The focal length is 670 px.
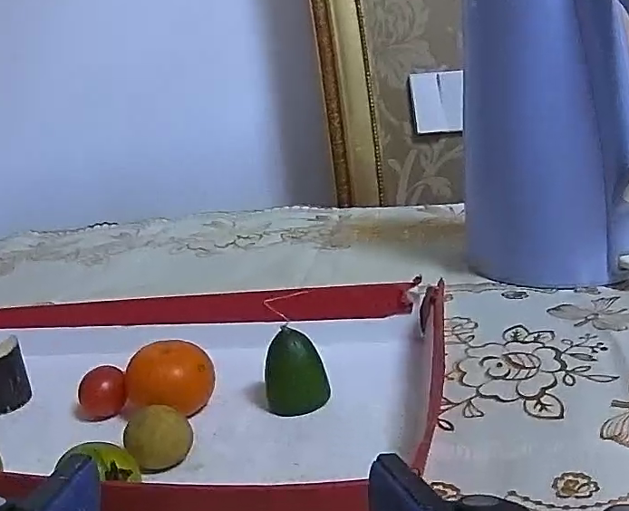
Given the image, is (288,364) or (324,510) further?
(288,364)

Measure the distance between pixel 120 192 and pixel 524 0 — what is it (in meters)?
0.84

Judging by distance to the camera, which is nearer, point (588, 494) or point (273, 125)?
point (588, 494)

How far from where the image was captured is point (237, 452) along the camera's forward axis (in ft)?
0.95

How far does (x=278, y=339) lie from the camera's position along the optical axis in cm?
32.0

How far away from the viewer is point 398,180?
1018 millimetres

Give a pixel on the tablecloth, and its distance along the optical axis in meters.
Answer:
(606, 409), 0.286 meters

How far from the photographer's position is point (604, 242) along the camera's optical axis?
1.442 feet

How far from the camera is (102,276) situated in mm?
605

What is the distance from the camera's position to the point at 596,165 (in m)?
0.43

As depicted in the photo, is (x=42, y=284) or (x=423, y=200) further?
(x=423, y=200)

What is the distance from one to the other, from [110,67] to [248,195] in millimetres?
318

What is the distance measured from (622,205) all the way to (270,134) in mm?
744

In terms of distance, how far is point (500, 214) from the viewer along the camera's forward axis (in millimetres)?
471

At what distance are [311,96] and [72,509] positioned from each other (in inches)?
40.34

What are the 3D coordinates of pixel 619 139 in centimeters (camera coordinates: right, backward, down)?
(20.7, -42.2, -8.0)

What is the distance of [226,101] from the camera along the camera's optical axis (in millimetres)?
1083

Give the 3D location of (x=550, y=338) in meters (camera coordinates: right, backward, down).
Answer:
(0.136, -0.370, 0.045)
